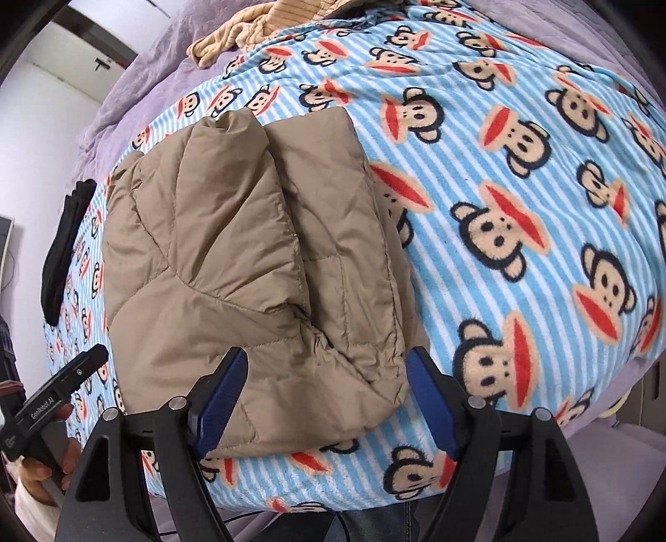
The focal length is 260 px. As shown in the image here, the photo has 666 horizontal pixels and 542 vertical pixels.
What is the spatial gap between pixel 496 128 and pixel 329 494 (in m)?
0.335

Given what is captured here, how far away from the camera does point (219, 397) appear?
76mm

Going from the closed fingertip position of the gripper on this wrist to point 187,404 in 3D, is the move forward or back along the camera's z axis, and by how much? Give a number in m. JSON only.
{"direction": "back", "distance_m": 0.063}

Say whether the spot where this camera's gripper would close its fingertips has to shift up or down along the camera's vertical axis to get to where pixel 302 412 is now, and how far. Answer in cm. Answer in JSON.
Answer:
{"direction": "down", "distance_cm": 3.5}

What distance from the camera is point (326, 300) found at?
0.488 feet

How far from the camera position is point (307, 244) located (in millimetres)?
155

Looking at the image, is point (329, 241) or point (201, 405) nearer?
point (201, 405)

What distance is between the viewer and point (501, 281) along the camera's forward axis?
0.483ft

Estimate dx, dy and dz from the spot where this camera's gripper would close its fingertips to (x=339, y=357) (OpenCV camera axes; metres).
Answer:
(0.007, 0.004, 0.009)

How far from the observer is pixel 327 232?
0.485 feet

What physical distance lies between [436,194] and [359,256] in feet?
0.298

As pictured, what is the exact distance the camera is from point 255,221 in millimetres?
137

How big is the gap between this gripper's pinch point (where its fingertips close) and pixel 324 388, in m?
0.024

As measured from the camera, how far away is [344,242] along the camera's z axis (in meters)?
0.143

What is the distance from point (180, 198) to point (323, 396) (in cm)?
14.7

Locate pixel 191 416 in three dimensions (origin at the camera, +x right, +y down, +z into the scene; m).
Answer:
(-0.041, 0.040, 0.063)

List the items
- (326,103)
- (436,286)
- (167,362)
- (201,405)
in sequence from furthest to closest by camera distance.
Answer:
(326,103), (436,286), (167,362), (201,405)

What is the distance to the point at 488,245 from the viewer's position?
15.5 centimetres

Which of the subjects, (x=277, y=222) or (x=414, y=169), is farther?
(x=414, y=169)

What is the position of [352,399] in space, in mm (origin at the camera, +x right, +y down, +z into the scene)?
(15, 63, 130)

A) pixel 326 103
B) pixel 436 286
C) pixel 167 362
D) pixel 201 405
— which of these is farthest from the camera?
pixel 326 103

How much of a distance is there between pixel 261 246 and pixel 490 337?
156 millimetres

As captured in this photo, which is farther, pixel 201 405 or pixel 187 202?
pixel 187 202

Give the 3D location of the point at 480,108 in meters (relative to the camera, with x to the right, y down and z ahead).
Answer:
(0.143, -0.163, 0.162)

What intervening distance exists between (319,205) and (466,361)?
13.7 centimetres

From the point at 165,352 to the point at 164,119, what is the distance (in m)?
0.425

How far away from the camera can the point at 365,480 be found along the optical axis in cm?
14.4
